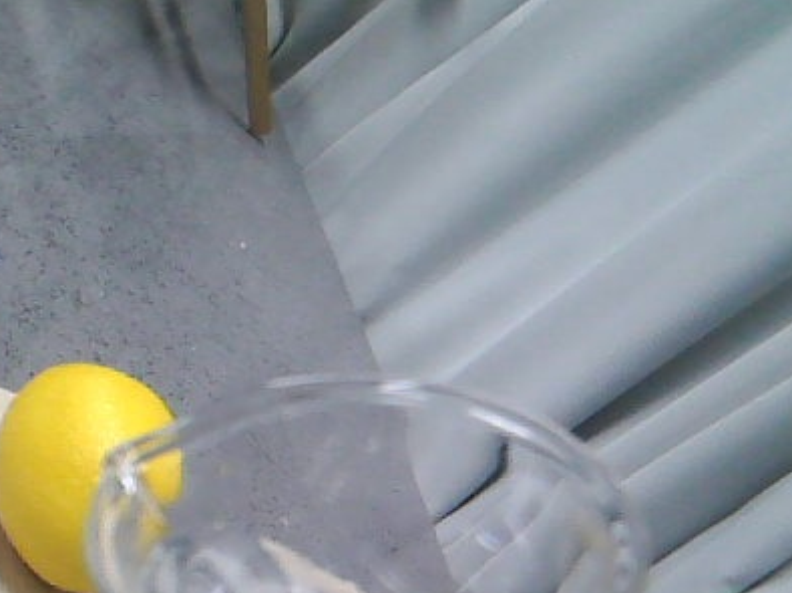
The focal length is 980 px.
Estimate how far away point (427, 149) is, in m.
0.801
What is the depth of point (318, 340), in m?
0.706
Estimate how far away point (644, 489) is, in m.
0.593
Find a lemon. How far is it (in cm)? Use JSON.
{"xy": [77, 411], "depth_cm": 32.2}
